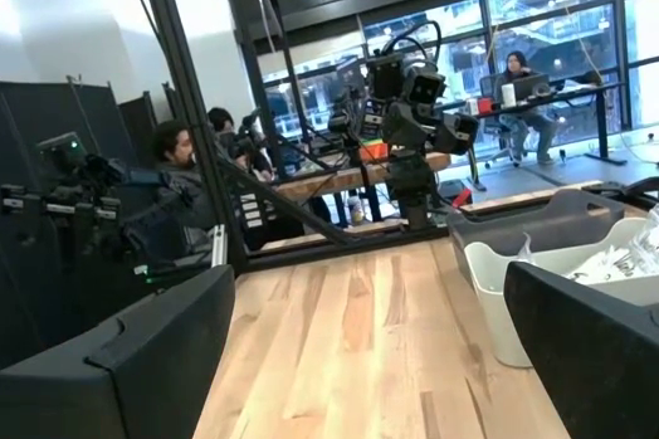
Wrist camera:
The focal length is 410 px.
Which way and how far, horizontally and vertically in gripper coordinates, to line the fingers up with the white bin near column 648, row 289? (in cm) right: 24.0, then down: 11.6
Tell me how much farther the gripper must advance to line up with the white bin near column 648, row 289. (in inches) 7.6
